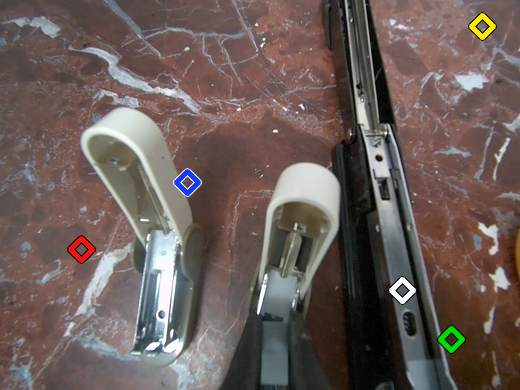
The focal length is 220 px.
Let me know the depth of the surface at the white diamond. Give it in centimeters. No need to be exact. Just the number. 9
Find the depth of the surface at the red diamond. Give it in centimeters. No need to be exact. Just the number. 14
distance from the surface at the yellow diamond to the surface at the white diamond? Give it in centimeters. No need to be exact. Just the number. 20
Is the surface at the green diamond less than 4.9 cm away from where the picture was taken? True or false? False
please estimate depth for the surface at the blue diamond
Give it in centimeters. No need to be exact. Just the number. 14
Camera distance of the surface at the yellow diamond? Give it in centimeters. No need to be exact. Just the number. 16
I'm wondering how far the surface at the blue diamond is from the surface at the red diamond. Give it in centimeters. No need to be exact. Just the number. 7
